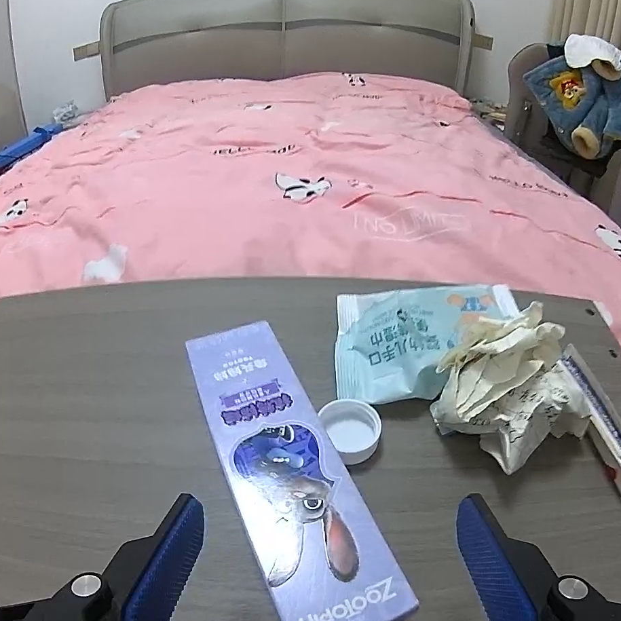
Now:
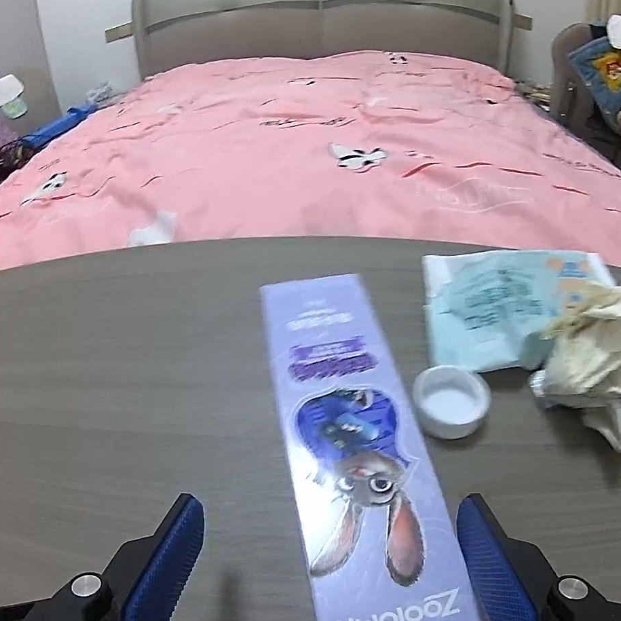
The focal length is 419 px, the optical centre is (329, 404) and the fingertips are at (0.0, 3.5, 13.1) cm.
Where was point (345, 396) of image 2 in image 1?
[271, 433]
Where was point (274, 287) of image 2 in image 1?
[197, 341]
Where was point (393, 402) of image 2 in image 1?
[312, 433]
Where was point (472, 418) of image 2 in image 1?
[366, 446]
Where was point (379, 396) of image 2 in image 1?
[299, 429]
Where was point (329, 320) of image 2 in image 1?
[248, 367]
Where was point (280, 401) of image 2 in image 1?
[217, 443]
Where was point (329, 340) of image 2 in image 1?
[251, 385]
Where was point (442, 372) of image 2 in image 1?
[341, 406]
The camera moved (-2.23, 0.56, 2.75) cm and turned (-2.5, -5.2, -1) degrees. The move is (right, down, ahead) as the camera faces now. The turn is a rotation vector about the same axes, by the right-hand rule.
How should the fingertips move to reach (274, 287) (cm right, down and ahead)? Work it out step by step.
Same point in image 1: (197, 341)
Lens distortion: too large to triangulate
Depth: about 17.3 cm
Right of the camera: about -2.4 cm
Down from the camera: about -5.0 cm
Offset = (right, down, depth) - fingertips = (-2.4, -5.0, 17.3) - (0.0, 3.5, 13.1) = (-2.4, -8.5, 4.2) cm
Would the fingertips close on that exact spot? no
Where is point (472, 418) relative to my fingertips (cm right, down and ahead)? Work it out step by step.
Same point in image 1: (366, 446)
Lens distortion: too large to triangulate
Depth: about 15.7 cm
Right of the camera: about 5.6 cm
Down from the camera: about 0.5 cm
Offset = (right, down, depth) - fingertips = (5.6, 0.5, 15.7) - (0.0, 3.5, 13.1) = (5.6, -3.0, 2.6) cm
Would the fingertips close on that exact spot? no
